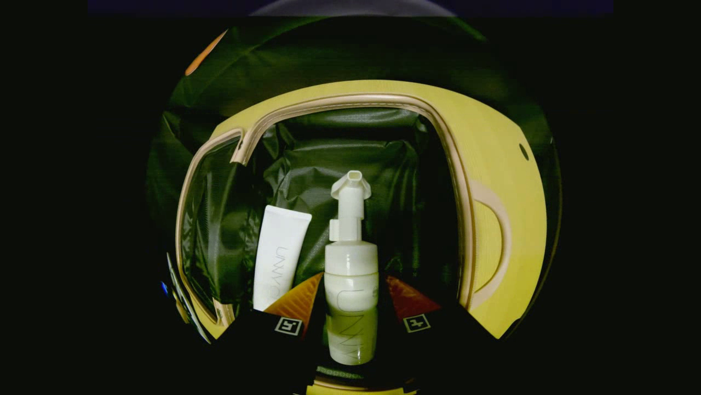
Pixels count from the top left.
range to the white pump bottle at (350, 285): 100 mm
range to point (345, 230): 116 mm
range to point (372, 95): 178 mm
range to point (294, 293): 108 mm
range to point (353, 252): 107 mm
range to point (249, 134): 204 mm
